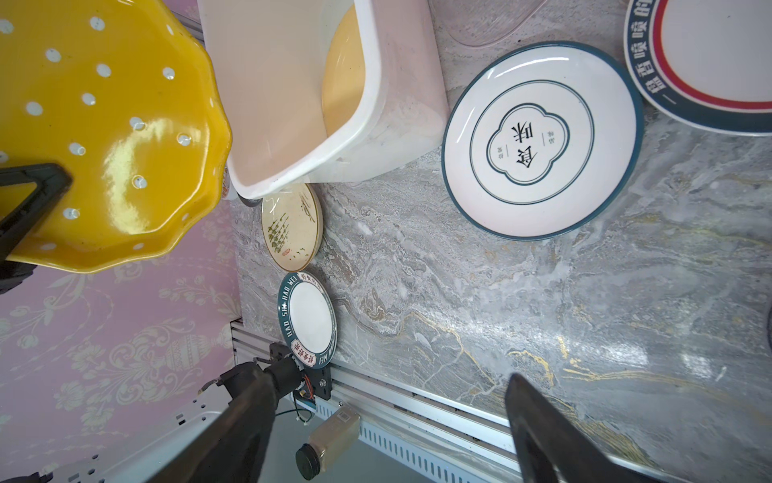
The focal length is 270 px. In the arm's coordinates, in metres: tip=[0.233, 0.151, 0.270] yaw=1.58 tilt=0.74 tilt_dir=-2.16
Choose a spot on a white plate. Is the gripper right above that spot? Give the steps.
White plate: pixel (545, 129)
Spot straight below the gripper: (525, 267)
Offset right in the image ≈ 0.015 m
Offset up in the image ≈ 0.135 m
Image right, in the arm's axes = (cos(yaw), sin(yaw)) = (cos(1.58), sin(1.58)) = (-0.009, 1.000)
Image up, in the arm's axes = (-sin(yaw), cos(yaw)) = (-1.000, -0.009)
Move = offset right · image right + offset up · image up = 0.015 · (-0.009, 1.000) + 0.135 · (-1.000, -0.009) = (-0.135, 0.014) m
Target = tip + move = (0.233, 0.151) + (-0.135, 0.014) = (0.098, 0.165) m
Distance to move = √((-0.135)² + 0.014²) = 0.136 m
Lined up (within 0.02 m)? 0.136 ≥ 0.02, so no
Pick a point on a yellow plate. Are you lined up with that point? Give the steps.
Yellow plate: pixel (111, 108)
Spot straight below the gripper: (525, 267)
Offset right in the image ≈ -0.230 m
Offset up in the image ≈ 0.130 m
Image right, in the arm's axes = (cos(yaw), sin(yaw)) = (cos(1.58), sin(1.58)) = (-0.009, 1.000)
Image up, in the arm's axes = (-sin(yaw), cos(yaw)) = (-1.000, -0.009)
Move = offset right · image right + offset up · image up = -0.230 · (-0.009, 1.000) + 0.130 · (-1.000, -0.009) = (-0.128, -0.231) m
Target = tip + move = (0.233, 0.151) + (-0.128, -0.231) = (0.105, -0.080) m
Distance to move = √((-0.128)² + (-0.231)²) = 0.264 m
Lined up (within 0.02 m)? 0.264 ≥ 0.02, so no
